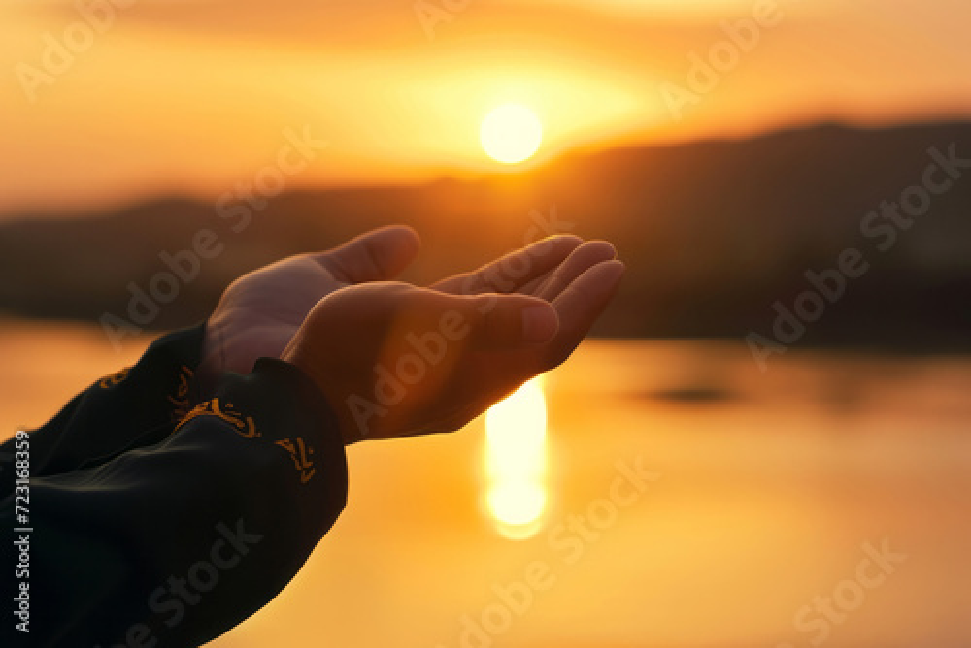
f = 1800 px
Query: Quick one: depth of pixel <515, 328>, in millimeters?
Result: 934 mm.
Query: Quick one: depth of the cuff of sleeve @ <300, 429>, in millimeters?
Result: 891 mm.
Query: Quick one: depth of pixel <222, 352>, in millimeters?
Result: 1097 mm.
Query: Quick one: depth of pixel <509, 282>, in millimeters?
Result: 1145 mm.
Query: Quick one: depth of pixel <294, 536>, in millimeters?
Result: 867 mm.
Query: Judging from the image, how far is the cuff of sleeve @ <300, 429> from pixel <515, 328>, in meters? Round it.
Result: 0.13 m.
